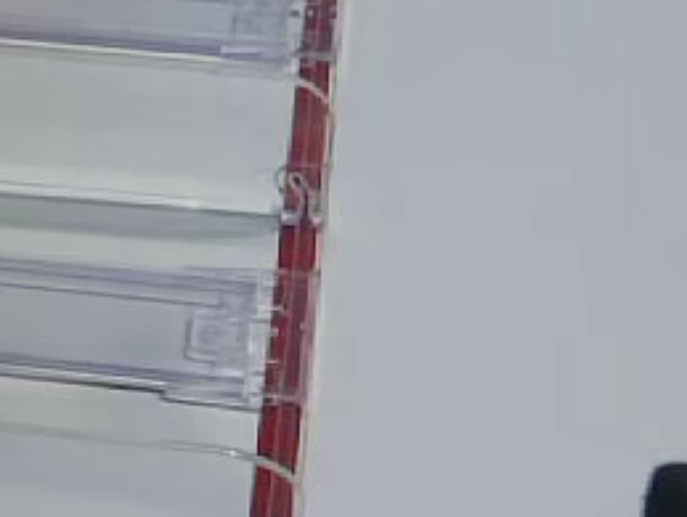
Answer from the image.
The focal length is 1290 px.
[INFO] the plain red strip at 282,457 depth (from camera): 33 centimeters
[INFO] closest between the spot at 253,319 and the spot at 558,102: the spot at 253,319
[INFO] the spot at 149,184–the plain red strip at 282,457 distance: 10 centimeters
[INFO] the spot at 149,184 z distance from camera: 39 centimeters
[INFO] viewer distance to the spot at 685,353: 36 centimeters
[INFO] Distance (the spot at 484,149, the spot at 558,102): 3 centimeters
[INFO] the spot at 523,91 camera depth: 42 centimeters
